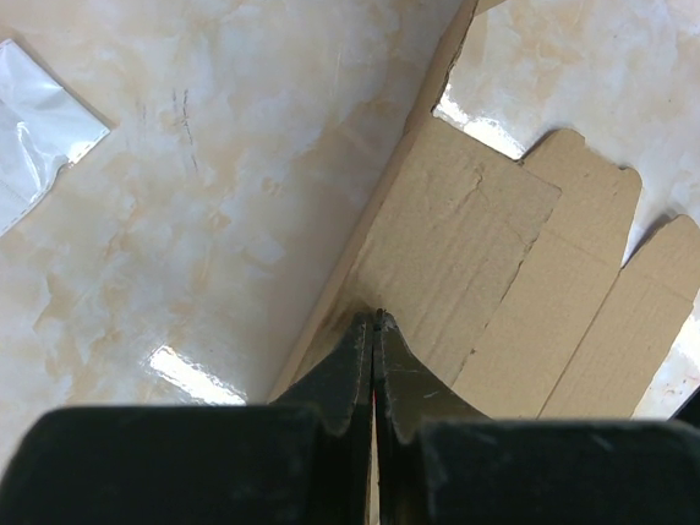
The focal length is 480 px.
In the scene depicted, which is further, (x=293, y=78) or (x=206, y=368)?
(x=206, y=368)

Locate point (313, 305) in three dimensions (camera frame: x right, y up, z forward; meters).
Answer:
(-0.018, -0.021, 0.239)

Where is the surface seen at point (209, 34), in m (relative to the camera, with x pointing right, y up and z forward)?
(-0.061, 0.100, 0.212)

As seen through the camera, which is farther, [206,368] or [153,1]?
[206,368]

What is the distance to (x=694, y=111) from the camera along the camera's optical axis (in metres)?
0.241

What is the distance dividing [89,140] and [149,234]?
4.7 cm

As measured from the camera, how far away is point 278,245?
23.2 cm

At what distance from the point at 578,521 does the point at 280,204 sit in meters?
0.210

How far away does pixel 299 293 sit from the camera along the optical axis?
0.238m

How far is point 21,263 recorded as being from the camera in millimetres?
222

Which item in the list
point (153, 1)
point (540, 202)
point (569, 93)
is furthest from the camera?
point (569, 93)

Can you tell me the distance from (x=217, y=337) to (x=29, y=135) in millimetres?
119

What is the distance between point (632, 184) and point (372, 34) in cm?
15.3

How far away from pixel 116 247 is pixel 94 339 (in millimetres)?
46

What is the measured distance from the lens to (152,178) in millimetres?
221

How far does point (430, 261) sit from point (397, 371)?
5.9cm

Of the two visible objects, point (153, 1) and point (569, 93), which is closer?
point (153, 1)

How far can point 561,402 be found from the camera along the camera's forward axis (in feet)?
0.862

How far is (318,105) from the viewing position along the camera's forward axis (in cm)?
22.2

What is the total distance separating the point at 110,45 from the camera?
208 mm

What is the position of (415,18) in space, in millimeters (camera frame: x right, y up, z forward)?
(30, 112, 219)

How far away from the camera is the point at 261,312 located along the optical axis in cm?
23.8

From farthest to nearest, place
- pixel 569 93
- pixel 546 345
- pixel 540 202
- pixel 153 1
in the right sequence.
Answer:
pixel 546 345 > pixel 569 93 > pixel 153 1 > pixel 540 202
